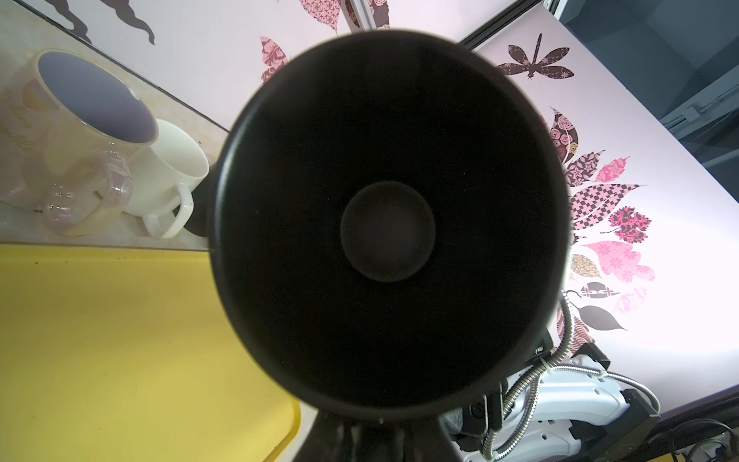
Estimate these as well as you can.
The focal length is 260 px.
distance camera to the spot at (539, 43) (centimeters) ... 78
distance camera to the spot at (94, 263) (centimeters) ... 26
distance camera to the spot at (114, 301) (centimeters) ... 26
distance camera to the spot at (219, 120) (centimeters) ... 65
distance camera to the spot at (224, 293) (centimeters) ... 6
